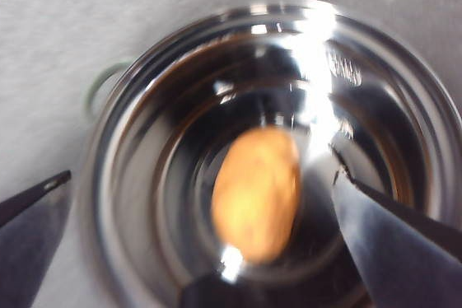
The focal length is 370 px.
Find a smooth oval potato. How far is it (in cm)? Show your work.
Location: (256, 193)
Opposite edges: (243, 259), (270, 126)
Size in pixels = √((270 - 243)² + (259 - 126)²) = 136 px
Real size ≈ 9.4 cm
Depth = focal length × real size / size in pixels = 370 × 9.4 / 136 = 25.6 cm
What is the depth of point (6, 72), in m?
0.522
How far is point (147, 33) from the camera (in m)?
0.482
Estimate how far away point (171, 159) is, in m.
0.307
